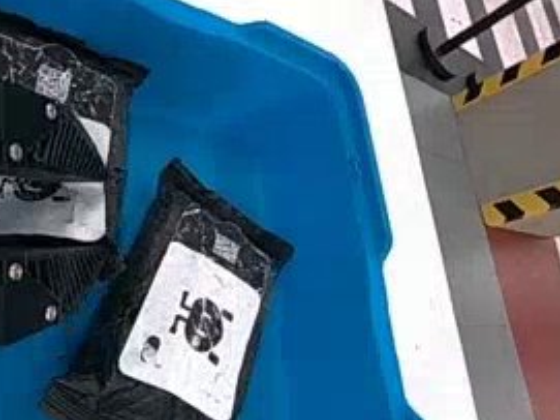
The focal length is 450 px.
What's farther from the viewpoint: the spot at pixel (x=501, y=34) or the spot at pixel (x=474, y=87)?
spot at pixel (x=501, y=34)

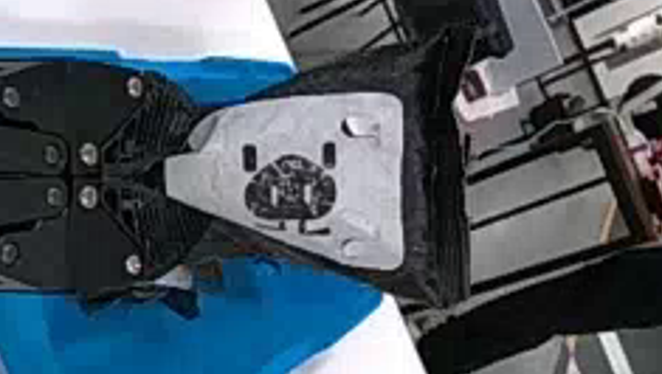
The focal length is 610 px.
What's farther from the viewpoint: the spot at pixel (x=601, y=338) or the spot at pixel (x=218, y=336)?
spot at pixel (x=601, y=338)

